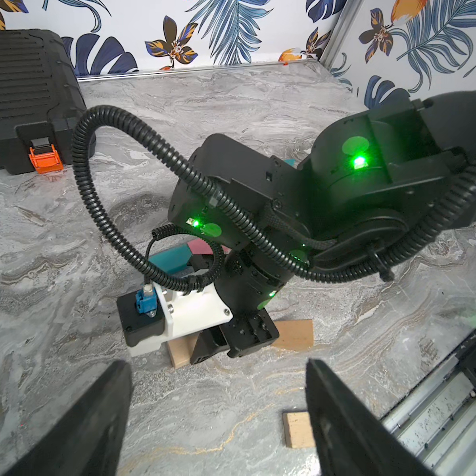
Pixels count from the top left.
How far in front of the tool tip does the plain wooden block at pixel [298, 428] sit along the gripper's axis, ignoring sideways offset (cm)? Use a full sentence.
The forward offset of the plain wooden block at pixel [298, 428] from the gripper's fingertips along the tool axis is 10.6 centimeters.

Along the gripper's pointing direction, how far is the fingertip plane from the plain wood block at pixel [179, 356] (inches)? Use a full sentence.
The gripper's remaining advance to be level with the plain wood block at pixel [179, 356] is 5.3 inches.

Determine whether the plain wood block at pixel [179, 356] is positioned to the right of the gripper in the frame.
no

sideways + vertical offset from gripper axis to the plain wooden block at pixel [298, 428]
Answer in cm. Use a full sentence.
To center the plain wooden block at pixel [298, 428] on the tool axis, the gripper moves 8.7 centimeters right and 23.5 centimeters down.

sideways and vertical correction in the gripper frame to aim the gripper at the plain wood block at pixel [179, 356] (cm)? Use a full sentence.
In the gripper's own frame, pointing the fingers straight at the plain wood block at pixel [179, 356] calls for a shift of 4.4 centimeters left and 16.1 centimeters down.

